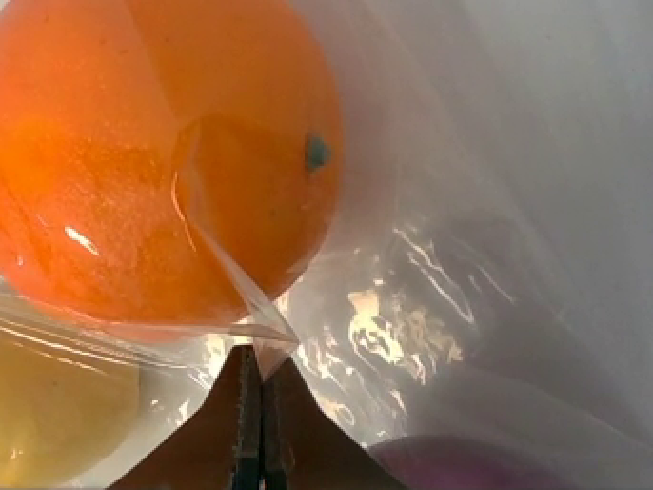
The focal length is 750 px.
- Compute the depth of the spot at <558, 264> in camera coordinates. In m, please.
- roughly 0.155 metres
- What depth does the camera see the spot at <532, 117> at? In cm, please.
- roughly 15.2 centimetres
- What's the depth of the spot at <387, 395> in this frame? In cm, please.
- roughly 17.5 centimetres
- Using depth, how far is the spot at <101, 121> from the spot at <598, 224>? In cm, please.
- roughly 9.6 centimetres
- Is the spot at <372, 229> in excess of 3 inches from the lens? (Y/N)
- Y
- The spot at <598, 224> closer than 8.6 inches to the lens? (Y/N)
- Y
